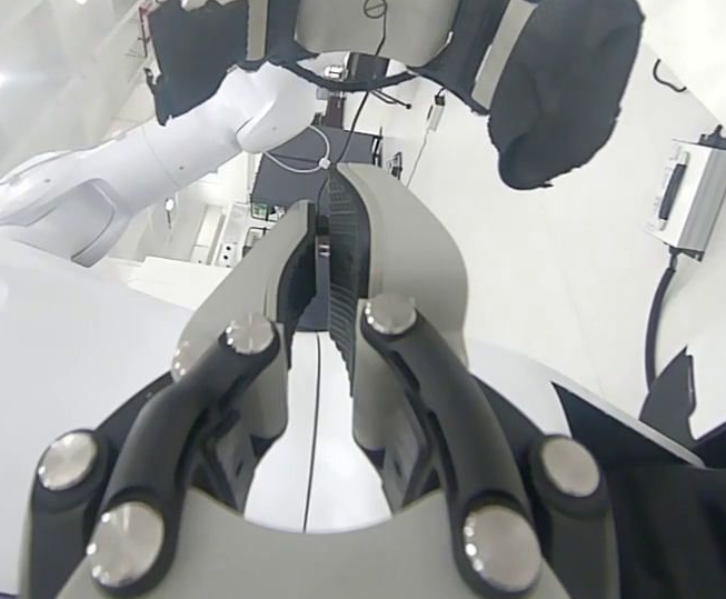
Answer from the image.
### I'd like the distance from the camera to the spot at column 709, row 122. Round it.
121cm.

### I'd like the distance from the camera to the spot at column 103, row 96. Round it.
601cm.

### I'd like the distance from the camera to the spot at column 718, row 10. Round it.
36cm.

